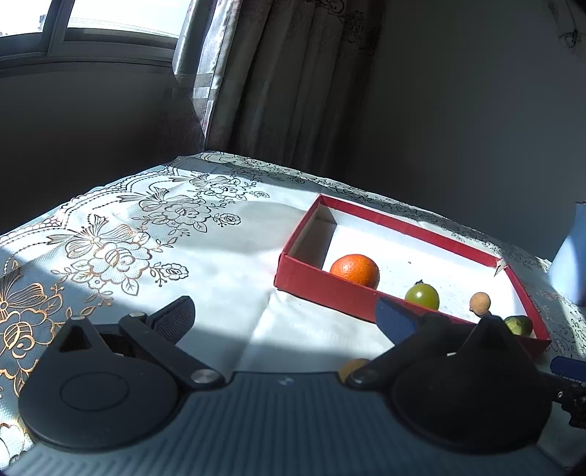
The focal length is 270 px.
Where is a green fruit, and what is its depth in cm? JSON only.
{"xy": [422, 294], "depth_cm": 21.6}
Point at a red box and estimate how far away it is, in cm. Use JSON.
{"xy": [300, 276], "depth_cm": 21.6}
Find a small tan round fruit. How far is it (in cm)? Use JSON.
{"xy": [481, 300], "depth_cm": 24.5}
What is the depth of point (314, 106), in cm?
87.8
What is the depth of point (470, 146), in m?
1.018
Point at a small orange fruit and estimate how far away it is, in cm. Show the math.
Location: (357, 268)
Edges: (336, 260), (379, 277)
Span in the image = sqrt((379 - 336)^2 + (277 - 260)^2) = 46 px
Actual span ≈ 3.8 cm
Distance = focal length * actual span / span in the image = 270 * 3.8 / 46 = 22.3 cm
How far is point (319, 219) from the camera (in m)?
0.379
